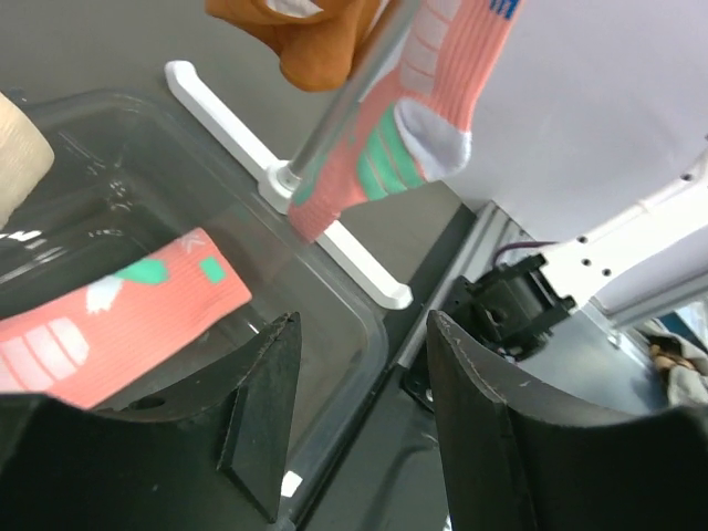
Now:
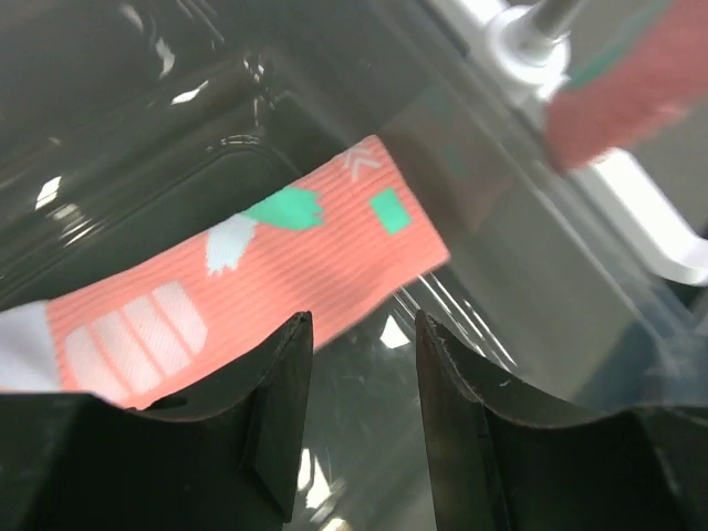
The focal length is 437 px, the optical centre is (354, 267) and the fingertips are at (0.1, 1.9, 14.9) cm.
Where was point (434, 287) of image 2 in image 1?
[241, 314]
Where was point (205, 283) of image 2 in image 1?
[86, 318]
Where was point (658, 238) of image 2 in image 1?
[378, 284]
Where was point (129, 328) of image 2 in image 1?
[29, 348]
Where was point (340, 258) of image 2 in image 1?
[181, 299]
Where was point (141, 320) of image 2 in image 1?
[38, 343]
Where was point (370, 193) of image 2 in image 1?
[198, 259]
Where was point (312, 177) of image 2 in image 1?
[160, 251]
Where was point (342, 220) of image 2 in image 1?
[181, 277]
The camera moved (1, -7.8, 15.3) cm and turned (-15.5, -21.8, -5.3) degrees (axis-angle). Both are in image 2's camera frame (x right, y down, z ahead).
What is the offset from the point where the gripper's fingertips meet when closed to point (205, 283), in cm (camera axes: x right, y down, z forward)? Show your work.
Same point in image 1: (86, 318)
Lens distortion: small
With the camera's turn undone = (86, 318) rotated by (15.5, 21.8, 5.3) degrees = (280, 184)
Shift in y = 184 − 283 = -99 px
Pixels from centre = 184 − 267 = -83 px
Depth = (focal length × move down − pixels from centre × move ahead) / shift = (437 × (-7.8) − (-83) × 15.3) / (-99) = (-3408.6 − (-1269.9)) / (-99) = -2138.7 / (-99) = 21.6 cm
Right of the camera = (x − centre x) × depth / focal length = (205 − 354) × 21.6 / 437 = -7.4 cm
Down from the camera = (y − centre y) × depth / focal length = (283 − 267) × 21.6 / 437 = 0.8 cm
From the fingertips = (right, down, depth) − fingertips = (-7.4, 0.8, 21.6) − (0.1, 1.9, 14.9) = (-7.5, -1.1, 6.7) cm
Is that point where the fingertips would close? no
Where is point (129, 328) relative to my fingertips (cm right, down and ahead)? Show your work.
Same point in image 1: (29, 348)
Lens distortion: small
With the camera's turn undone = (29, 348) rotated by (15.5, 21.8, 5.3) degrees = (240, 206)
Shift in y = 206 − 328 = -122 px
Pixels from centre = 206 − 267 = -61 px
Depth = (focal length × move down − pixels from centre × move ahead) / shift = (437 × (-7.8) − (-61) × 15.3) / (-122) = (-3408.6 − (-933.3)) / (-122) = -2475.3 / (-122) = 20.3 cm
Right of the camera = (x − centre x) × depth / focal length = (129 − 354) × 20.3 / 437 = -10.5 cm
Down from the camera = (y − centre y) × depth / focal length = (328 − 267) × 20.3 / 437 = 2.8 cm
From the fingertips = (right, down, depth) − fingertips = (-10.5, 2.8, 20.3) − (0.1, 1.9, 14.9) = (-10.6, 0.9, 5.4) cm
Is that point where the fingertips would close? no
